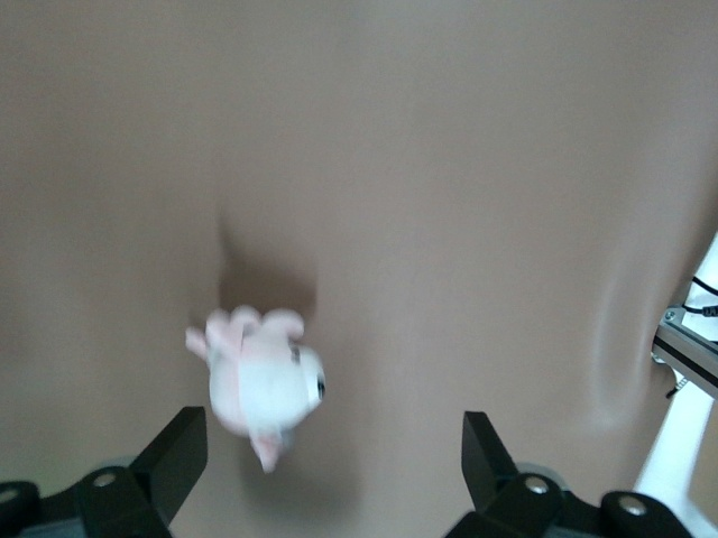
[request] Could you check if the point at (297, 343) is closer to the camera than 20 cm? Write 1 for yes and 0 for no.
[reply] 0
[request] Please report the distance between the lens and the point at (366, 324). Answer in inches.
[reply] Roughly 21.6 in from the viewpoint.
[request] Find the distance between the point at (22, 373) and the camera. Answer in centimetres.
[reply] The depth is 56.4 cm.
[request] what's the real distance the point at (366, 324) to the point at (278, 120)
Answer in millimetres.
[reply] Around 261 mm, point to point.
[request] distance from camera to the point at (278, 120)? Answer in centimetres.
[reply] The depth is 47.0 cm.
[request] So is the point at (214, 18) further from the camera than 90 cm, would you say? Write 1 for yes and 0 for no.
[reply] 0
